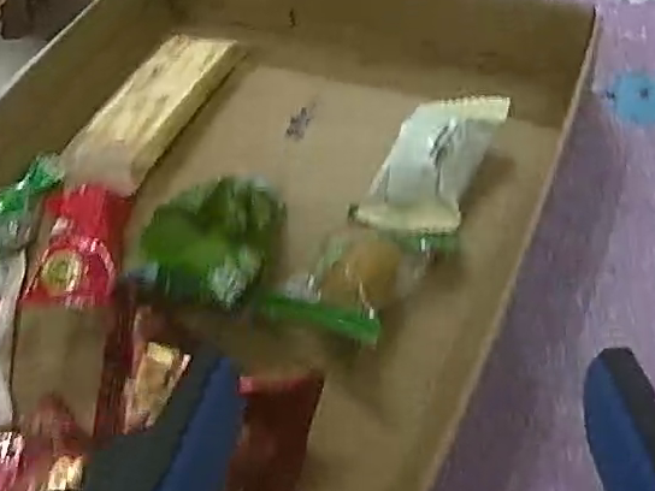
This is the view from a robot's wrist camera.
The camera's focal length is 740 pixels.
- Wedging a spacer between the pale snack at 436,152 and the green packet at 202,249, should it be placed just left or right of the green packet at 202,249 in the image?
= right
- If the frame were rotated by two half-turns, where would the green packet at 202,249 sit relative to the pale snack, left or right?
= left
